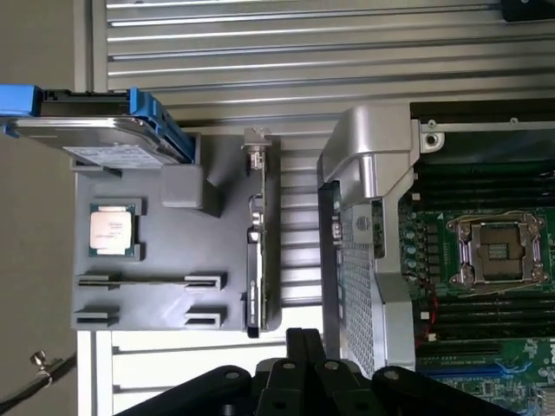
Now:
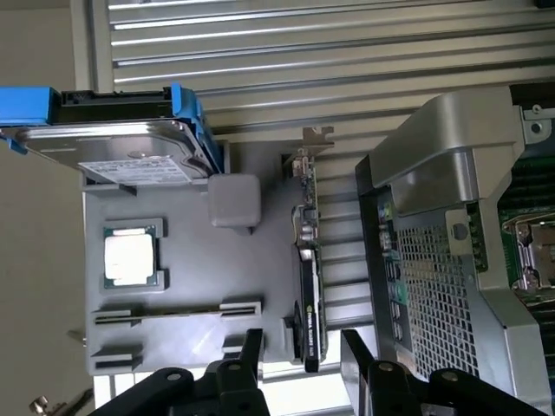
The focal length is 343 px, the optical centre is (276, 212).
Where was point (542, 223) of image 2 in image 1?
[483, 223]
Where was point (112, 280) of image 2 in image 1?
[95, 249]
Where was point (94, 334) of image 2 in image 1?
[78, 294]
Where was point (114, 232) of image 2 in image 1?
[100, 208]
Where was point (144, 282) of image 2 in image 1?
[122, 253]
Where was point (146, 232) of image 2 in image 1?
[126, 210]
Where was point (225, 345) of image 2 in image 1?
[189, 312]
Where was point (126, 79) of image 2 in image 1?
[119, 72]
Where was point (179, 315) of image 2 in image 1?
[150, 282]
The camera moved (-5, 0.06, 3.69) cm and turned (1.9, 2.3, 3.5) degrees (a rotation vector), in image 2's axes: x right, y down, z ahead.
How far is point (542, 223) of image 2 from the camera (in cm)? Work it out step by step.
In image 1: (483, 223)
Lens distortion: small
With the camera's turn undone = (483, 223) rotated by (-1.9, -2.3, -3.5) degrees = (465, 222)
Parallax in x = 465 − 542 = -77 px
Pixels from centre = 465 − 276 = 189 px
Depth = (focal length × move right − pixels from centre × move ahead) / parallax = (343 × (-5) − 189 × 3.69) / (-77) = (-1715 − 697.41) / (-77) = -2412.41 / (-77) = 31.3 cm
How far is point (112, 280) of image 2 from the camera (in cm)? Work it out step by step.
In image 1: (95, 249)
Lens distortion: small
With the camera's turn undone = (95, 249) rotated by (-1.9, -2.3, -3.5) degrees = (79, 273)
Parallax in x = 79 − 112 = -33 px
Pixels from centre = 79 − 276 = -197 px
Depth = (focal length × move right − pixels from centre × move ahead) / parallax = (343 × (-5) − (-197) × 3.69) / (-33) = (-1715 − (-726.93)) / (-33) = -988.07 / (-33) = 29.9 cm
